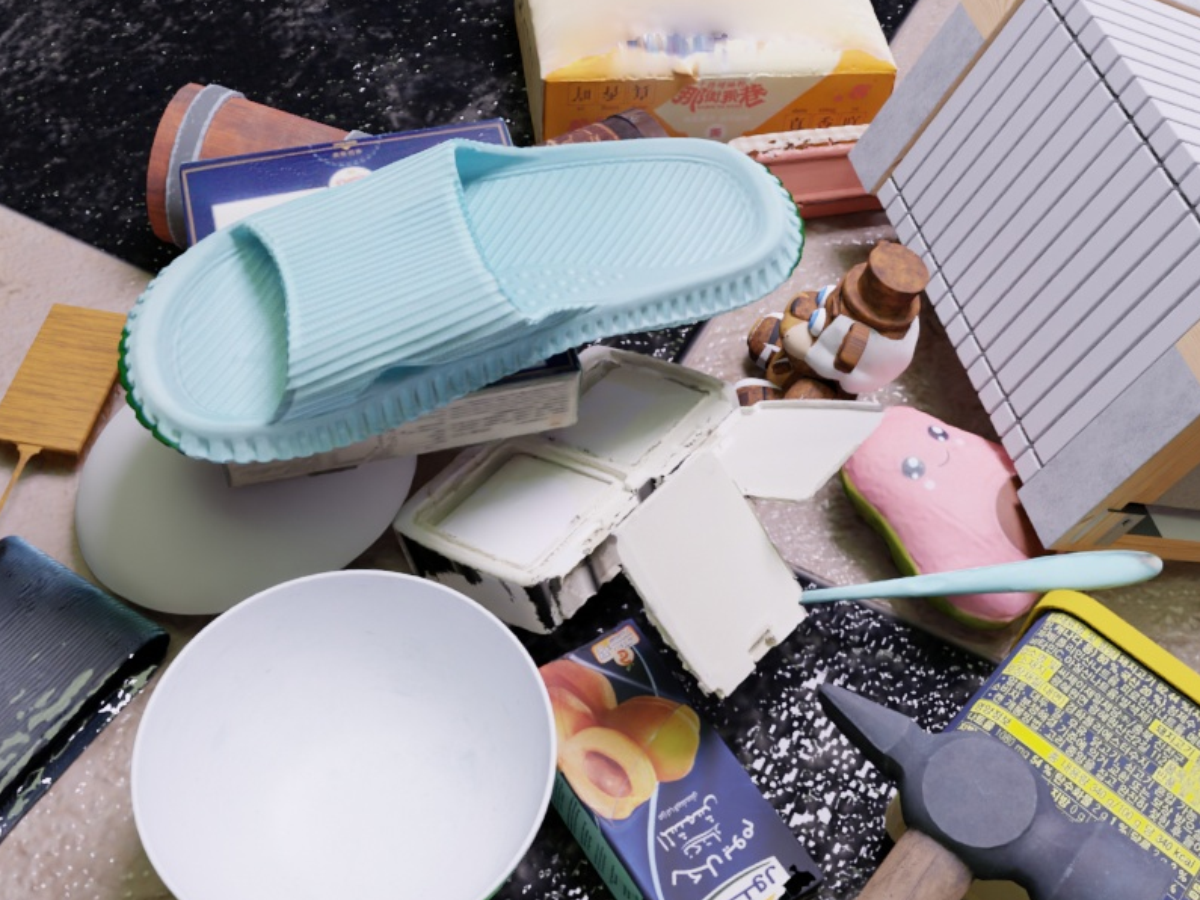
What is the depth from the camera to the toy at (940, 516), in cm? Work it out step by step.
Edges: (884, 410), (1025, 613)
Real size across the view ≈ 11.0 cm
Size in the image = sqrt((1025 - 884)^2 + (613 - 410)^2) = 247 px
Focal length ≈ 1390 px
Depth = focal length * real size / size in the image = 1390 * 11.0 / 247 = 61.9 cm
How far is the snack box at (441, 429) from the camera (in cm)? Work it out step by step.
Edges: (225, 467), (577, 404)
Real size across the view ≈ 14.9 cm
Size in the image = sqrt((577 - 225)^2 + (467 - 404)^2) = 358 px
Depth = focal length * real size / size in the image = 1390 * 14.9 / 358 = 57.9 cm
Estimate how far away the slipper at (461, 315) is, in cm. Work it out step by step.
Edges: (128, 401), (769, 172)
Real size across the view ≈ 25.8 cm
Size in the image = sqrt((769 - 128)^2 + (401 - 172)^2) = 681 px
Depth = focal length * real size / size in the image = 1390 * 25.8 / 681 = 52.7 cm
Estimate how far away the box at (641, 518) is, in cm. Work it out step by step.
Edges: (415, 492), (800, 623)
Real size across the view ≈ 16.7 cm
Size in the image = sqrt((800 - 415)^2 + (623 - 492)^2) = 407 px
Depth = focal length * real size / size in the image = 1390 * 16.7 / 407 = 57.0 cm
